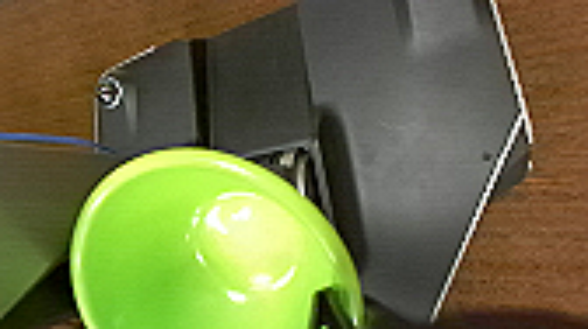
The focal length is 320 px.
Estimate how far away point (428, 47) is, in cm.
38.0
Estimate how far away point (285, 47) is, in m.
0.489
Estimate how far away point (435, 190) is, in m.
0.358
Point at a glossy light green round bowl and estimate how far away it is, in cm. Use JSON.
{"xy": [208, 250], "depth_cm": 16.7}
